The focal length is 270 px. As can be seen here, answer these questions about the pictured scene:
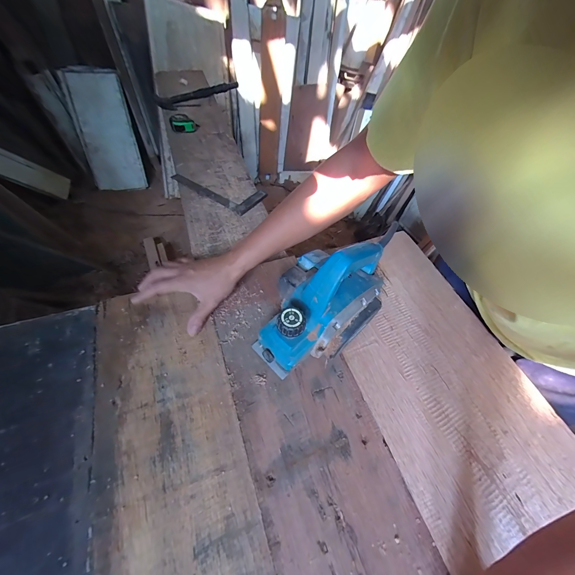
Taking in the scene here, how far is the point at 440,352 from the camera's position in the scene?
18.69 inches

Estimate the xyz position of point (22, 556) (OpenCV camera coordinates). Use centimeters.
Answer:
(-28.9, 29.4, 29.9)

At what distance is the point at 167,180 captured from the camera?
1.562m

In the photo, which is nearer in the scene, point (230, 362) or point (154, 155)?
point (230, 362)

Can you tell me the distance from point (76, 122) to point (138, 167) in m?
0.357

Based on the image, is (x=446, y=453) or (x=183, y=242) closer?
(x=446, y=453)

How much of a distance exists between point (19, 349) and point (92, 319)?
103 mm

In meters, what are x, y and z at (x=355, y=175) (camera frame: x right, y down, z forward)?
(0.098, -0.161, 0.392)

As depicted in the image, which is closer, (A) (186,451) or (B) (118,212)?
(A) (186,451)

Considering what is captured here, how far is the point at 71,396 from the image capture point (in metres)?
0.396

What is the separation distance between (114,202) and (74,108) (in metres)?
0.535

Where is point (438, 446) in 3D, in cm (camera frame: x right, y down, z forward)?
(21.5, 22.8, 39.1)

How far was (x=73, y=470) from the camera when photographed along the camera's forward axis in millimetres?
344

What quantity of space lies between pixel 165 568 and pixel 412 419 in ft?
1.172

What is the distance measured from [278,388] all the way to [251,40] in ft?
5.894

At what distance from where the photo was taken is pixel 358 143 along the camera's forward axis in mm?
391

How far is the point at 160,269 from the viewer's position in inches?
18.86

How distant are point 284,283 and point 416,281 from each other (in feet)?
0.981

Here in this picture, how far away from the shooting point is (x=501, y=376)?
0.455m

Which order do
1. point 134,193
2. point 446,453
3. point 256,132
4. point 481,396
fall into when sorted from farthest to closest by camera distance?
point 256,132
point 134,193
point 481,396
point 446,453

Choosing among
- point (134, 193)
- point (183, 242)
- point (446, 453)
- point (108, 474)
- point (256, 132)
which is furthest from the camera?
point (256, 132)

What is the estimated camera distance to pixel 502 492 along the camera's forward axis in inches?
14.37

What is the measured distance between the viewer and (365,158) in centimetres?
38.4
